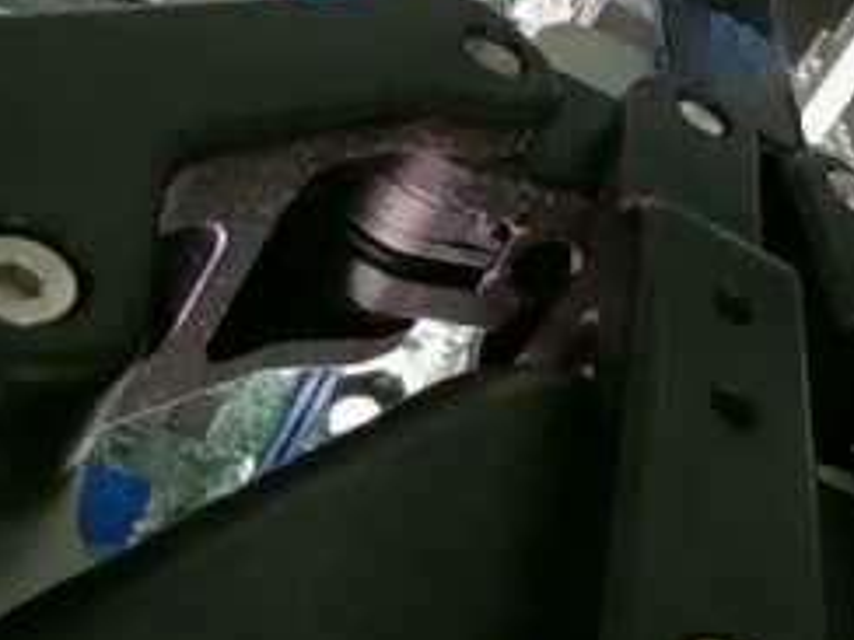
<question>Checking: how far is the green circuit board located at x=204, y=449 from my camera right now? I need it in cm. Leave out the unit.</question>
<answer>45.3</answer>
